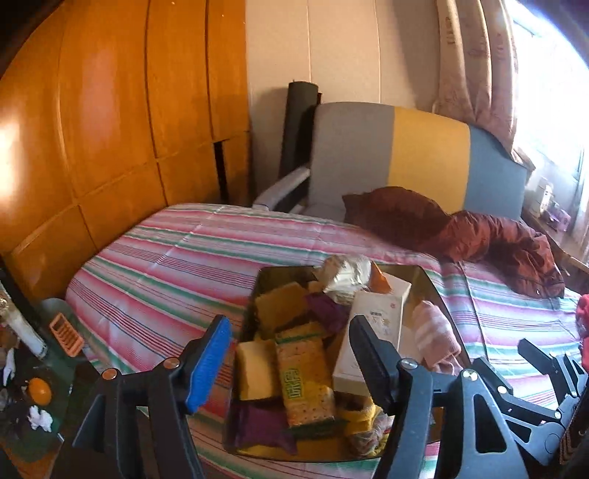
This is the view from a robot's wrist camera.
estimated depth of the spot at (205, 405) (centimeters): 22.2
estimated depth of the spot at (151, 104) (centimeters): 62.2
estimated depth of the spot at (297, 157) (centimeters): 110.2
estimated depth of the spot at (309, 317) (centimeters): 28.7
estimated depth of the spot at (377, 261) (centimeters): 43.6
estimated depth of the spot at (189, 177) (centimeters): 96.0
